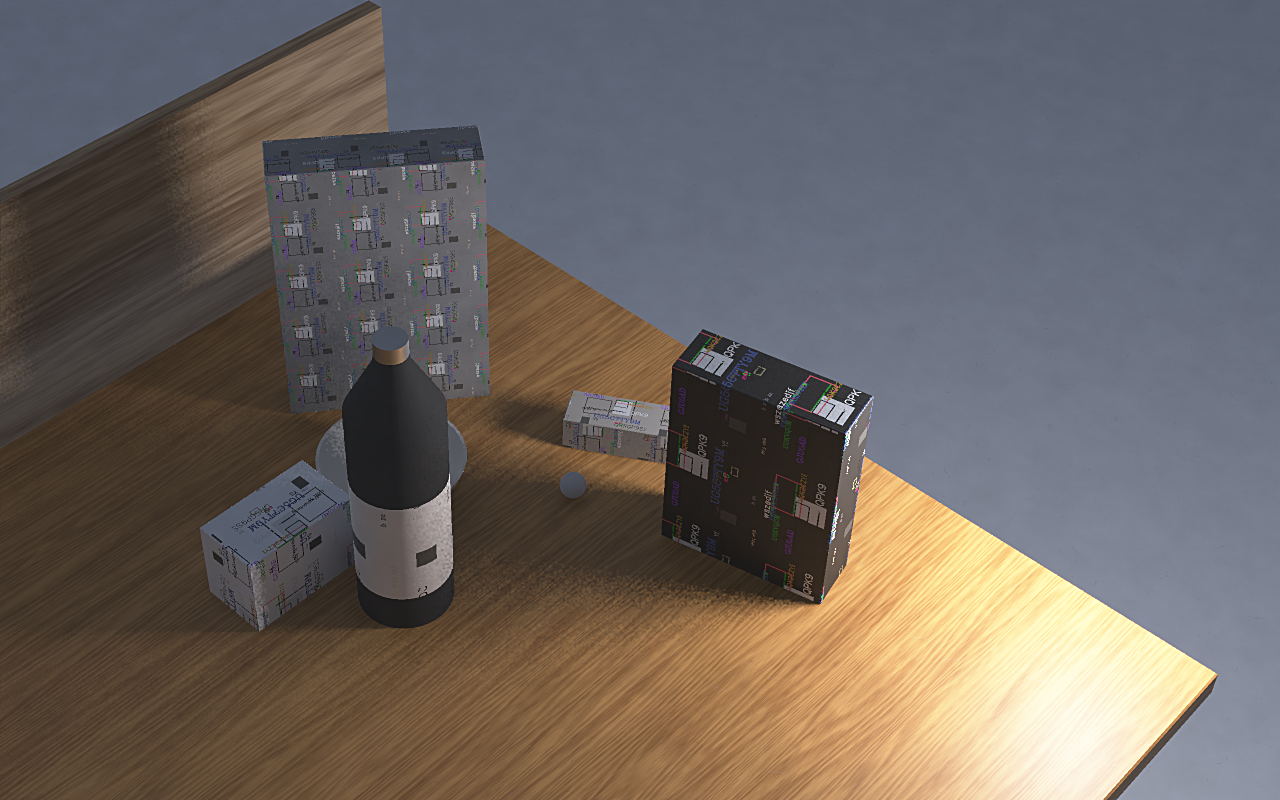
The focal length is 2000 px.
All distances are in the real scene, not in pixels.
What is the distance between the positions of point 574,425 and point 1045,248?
1.596 metres

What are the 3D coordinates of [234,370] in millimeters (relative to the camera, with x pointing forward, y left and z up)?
(2047, 415, 30)

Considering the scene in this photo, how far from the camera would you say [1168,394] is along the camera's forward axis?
10.147 feet

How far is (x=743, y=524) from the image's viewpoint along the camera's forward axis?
1832 mm

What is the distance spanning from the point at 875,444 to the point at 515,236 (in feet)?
2.393

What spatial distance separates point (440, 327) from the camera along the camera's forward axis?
6.428 ft

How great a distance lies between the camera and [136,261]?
6.864 feet

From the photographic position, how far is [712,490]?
71.88 inches

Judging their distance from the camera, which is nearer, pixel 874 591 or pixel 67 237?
pixel 874 591

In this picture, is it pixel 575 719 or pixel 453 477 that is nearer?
pixel 575 719

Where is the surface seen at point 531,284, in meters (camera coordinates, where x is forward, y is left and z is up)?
(2.164, 0.117, 0.125)

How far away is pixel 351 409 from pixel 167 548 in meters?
0.318

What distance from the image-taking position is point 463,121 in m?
3.546

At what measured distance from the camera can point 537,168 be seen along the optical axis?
345.4 centimetres

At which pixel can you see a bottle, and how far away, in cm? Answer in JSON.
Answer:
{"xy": [399, 487], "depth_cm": 168.2}

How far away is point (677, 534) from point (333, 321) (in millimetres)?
390

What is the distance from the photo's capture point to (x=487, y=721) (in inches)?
68.28
